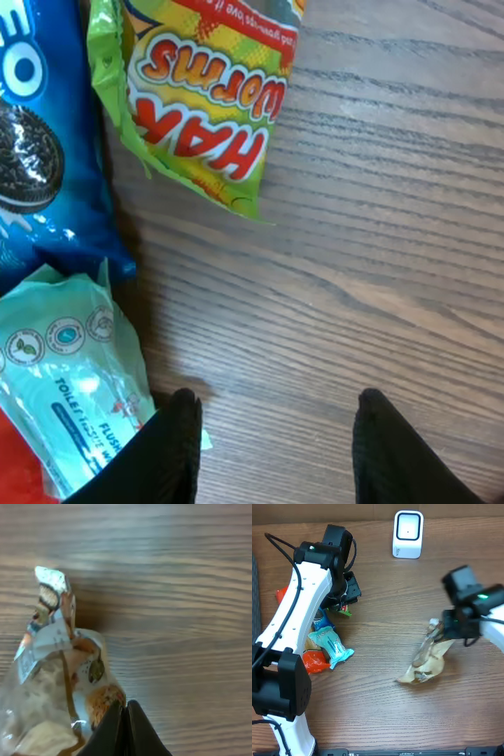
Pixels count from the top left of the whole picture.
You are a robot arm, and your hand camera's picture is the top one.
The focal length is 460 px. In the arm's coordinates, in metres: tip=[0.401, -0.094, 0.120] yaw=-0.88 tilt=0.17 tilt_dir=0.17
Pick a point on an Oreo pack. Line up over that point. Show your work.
Oreo pack: pixel (20, 140)
Where the gripper would land: (247, 242)
Gap right in the image ≈ -0.081 m
Gap up in the image ≈ 0.049 m
Image right, in the arm's axes = (cos(yaw), sin(yaw)) = (cos(-0.88), sin(-0.88)) = (0.637, -0.771)
Image up, in the arm's axes = (-sin(yaw), cos(yaw)) = (0.771, 0.637)
Move = gap right × image right + gap up × image up = -0.081 × (0.637, -0.771) + 0.049 × (0.771, 0.637) = (-0.014, 0.094) m
New position = tip + move = (0.401, -0.094) + (-0.014, 0.094) = (0.387, 0.000) m
Distance to move = √((-0.014)² + 0.094²) = 0.095 m
Lined up already (within 0.02 m)? 0.095 ≥ 0.02, so no
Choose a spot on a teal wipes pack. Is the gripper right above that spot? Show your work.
Teal wipes pack: pixel (53, 365)
Where the gripper would land: (247, 242)
Gap right in the image ≈ -0.077 m
Gap up in the image ≈ -0.035 m
Image right, in the arm's axes = (cos(yaw), sin(yaw)) = (cos(-0.88), sin(-0.88)) = (0.637, -0.771)
Image up, in the arm's axes = (-sin(yaw), cos(yaw)) = (0.771, 0.637)
Move = gap right × image right + gap up × image up = -0.077 × (0.637, -0.771) + (-0.035) × (0.771, 0.637) = (-0.076, 0.037) m
New position = tip + move = (0.401, -0.094) + (-0.076, 0.037) = (0.325, -0.057) m
Distance to move = √((-0.076)² + 0.037²) = 0.085 m
Lined up (within 0.02 m)? 0.085 ≥ 0.02, so no
